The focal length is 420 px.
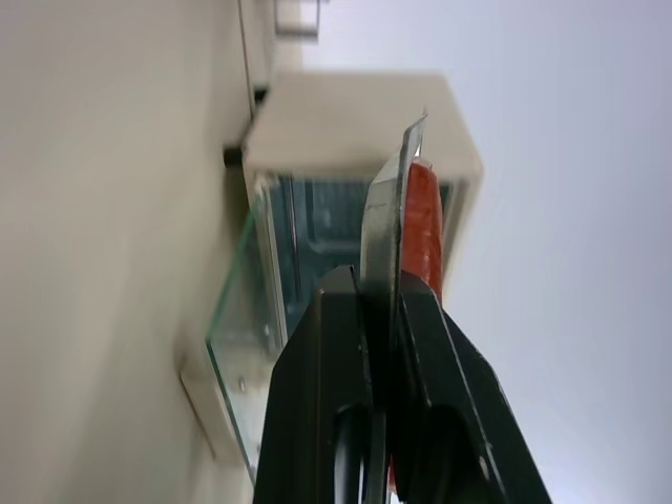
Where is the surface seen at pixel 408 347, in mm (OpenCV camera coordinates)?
(11, 14, 63)

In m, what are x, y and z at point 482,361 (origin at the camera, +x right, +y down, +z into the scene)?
(0.023, 0.017, 0.064)

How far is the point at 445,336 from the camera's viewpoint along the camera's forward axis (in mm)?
65

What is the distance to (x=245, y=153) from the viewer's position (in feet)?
0.84

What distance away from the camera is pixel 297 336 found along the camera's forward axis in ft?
0.22

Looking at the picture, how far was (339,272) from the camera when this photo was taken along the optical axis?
7.6 cm

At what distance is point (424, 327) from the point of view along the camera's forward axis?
65 mm

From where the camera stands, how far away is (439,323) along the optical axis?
0.218ft

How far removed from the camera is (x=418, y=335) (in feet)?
0.21

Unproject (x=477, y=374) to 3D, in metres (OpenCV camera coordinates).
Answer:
(0.021, 0.018, 0.062)

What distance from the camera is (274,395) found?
62mm

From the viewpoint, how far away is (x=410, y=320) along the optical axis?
0.07 metres
